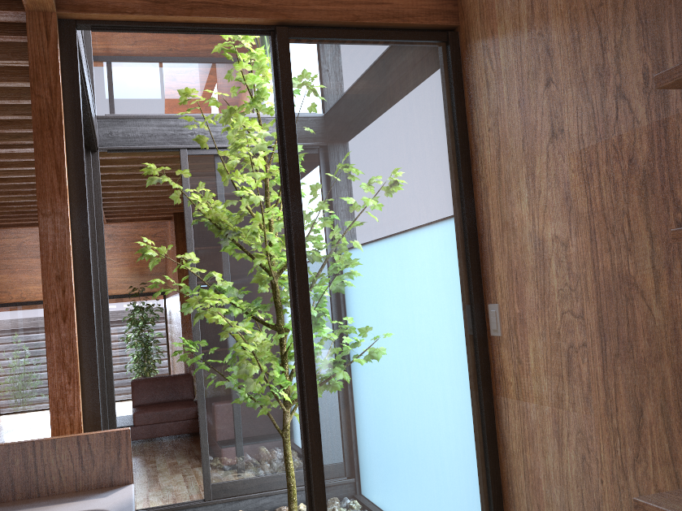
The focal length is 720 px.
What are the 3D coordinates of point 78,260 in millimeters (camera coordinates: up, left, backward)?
(-17, 924, -2534)

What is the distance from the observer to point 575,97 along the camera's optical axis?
7.43 ft

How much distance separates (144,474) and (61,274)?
3.48 meters

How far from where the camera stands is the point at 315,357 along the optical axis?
8.94ft

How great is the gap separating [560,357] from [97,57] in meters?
3.56

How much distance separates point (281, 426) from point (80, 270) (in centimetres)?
252

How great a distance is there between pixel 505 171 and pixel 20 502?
1924 millimetres

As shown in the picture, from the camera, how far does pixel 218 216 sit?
3.76 metres

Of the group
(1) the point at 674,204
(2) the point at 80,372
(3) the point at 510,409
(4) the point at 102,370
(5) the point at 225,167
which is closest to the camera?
(1) the point at 674,204

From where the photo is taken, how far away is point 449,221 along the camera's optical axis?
293 cm

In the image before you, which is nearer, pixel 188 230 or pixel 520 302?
pixel 520 302

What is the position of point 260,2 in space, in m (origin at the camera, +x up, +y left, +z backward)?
(0.96, 0.31, -2.74)

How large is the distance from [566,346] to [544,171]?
592mm

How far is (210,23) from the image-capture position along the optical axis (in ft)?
8.99

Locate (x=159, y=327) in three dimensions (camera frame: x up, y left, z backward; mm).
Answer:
(-1077, 2696, -10707)

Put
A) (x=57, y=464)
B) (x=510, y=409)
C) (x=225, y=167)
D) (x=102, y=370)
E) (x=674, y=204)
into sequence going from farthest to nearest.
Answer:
(x=102, y=370)
(x=225, y=167)
(x=510, y=409)
(x=674, y=204)
(x=57, y=464)

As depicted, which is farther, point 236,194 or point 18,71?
point 236,194

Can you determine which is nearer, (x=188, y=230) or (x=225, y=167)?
(x=225, y=167)

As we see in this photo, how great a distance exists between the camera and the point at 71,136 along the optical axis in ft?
8.40

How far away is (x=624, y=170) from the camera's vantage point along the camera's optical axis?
2.06 metres

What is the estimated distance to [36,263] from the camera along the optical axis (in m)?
9.56

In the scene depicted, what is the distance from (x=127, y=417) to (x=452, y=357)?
5404mm

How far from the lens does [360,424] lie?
275 cm
